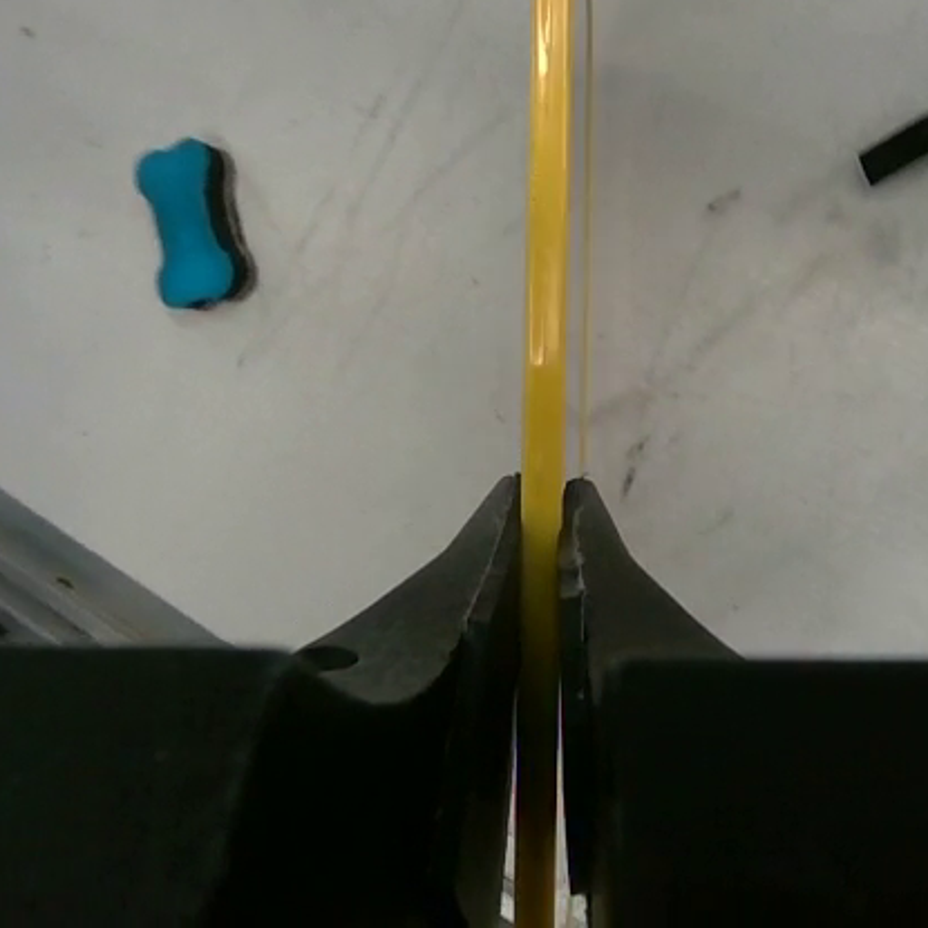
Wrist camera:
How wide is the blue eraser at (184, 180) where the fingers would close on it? Around 3.3 centimeters across.
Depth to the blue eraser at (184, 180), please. That's 37.9 centimeters.
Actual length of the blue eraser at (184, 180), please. 7.2 centimeters end to end.
